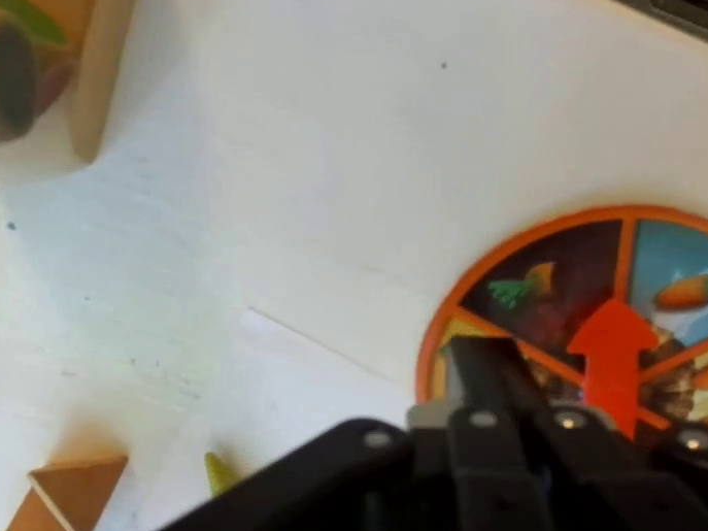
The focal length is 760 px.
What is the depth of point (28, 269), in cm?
18.9
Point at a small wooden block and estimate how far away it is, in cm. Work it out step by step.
Location: (76, 484)
Opposite edges: (41, 469), (107, 504)
Apparent size = √((107 - 41)² + (504 - 469)²) = 75 px
Physical size ≈ 2.0 cm
Depth = focal length · physical size / apparent size = 760 · 2.0 / 75 = 20.3 cm
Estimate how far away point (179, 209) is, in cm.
18.2
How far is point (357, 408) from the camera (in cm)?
20.0
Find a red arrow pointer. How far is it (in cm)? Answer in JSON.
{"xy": [612, 337], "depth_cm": 18.4}
